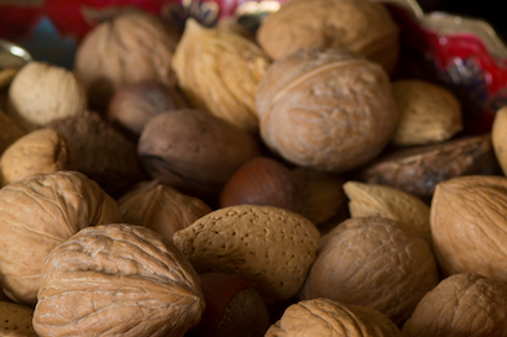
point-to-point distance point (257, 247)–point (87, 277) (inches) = 2
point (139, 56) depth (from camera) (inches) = 23
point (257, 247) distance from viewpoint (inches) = 19
